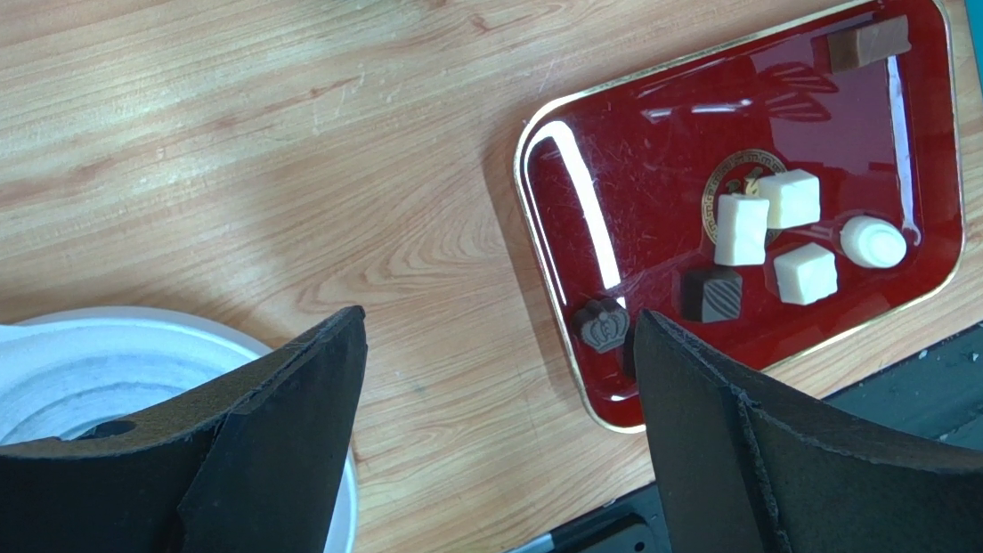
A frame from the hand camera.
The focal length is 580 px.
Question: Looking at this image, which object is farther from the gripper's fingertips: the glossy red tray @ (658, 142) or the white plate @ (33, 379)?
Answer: white plate

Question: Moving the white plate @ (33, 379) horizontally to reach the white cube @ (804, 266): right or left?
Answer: right

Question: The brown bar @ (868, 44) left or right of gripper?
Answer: right

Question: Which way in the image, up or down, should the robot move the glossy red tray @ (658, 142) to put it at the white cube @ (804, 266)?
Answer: down

